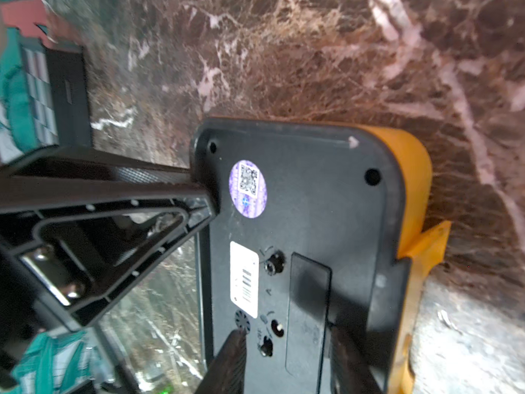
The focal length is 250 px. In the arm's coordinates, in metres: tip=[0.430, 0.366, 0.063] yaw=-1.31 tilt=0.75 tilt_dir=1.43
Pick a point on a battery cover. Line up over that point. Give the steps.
Battery cover: at (309, 306)
Spot straight below the gripper: (301, 327)
Offset right in the picture ≈ 0.004 m
Offset up in the picture ≈ 0.010 m
Picture right, in the arm's axes = (cos(yaw), sin(yaw)) = (cos(-1.31), sin(-1.31)) = (0.258, -0.966)
Picture up, in the arm's axes = (-sin(yaw), cos(yaw)) = (0.966, 0.258)
Move = offset right × picture right + offset up × picture up = 0.004 × (0.258, -0.966) + 0.010 × (0.966, 0.258) = (0.011, -0.001) m
New position = tip + move = (0.430, 0.366) + (0.011, -0.001) = (0.441, 0.365) m
Length of the move = √(0.011² + (-0.001)²) = 0.011 m
Already lined up (within 0.02 m)? 0.011 < 0.02, so yes
